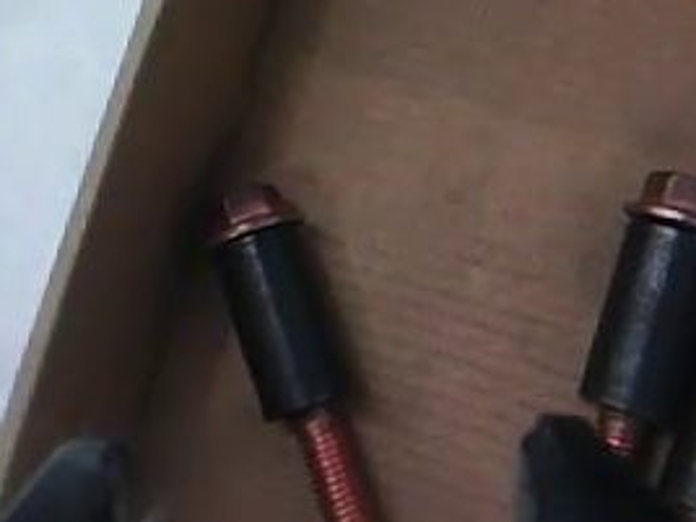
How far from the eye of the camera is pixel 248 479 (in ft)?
0.826

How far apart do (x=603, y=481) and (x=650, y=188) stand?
0.144 m

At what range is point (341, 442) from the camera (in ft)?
0.802

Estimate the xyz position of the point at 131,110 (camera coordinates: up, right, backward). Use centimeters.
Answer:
(2.6, -3.7, -21.7)

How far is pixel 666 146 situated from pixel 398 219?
5.4cm

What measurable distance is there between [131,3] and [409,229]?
7.9 cm

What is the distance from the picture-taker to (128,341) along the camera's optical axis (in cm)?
24.3

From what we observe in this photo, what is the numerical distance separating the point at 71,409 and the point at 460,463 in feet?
0.243

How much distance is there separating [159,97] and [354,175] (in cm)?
4.7

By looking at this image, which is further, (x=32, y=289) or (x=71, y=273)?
(x=32, y=289)

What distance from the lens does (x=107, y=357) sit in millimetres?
236

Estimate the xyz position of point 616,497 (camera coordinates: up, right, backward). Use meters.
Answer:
(-0.018, 0.021, -0.102)

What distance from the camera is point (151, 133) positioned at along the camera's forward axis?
0.226 meters

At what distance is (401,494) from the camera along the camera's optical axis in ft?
0.817

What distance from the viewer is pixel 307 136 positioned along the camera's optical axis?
256 mm

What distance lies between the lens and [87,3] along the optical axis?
0.271 m

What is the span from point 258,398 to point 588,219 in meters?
0.073

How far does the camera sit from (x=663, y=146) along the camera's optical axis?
0.250 meters

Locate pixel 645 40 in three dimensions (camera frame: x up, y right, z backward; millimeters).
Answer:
(44, 59, -252)
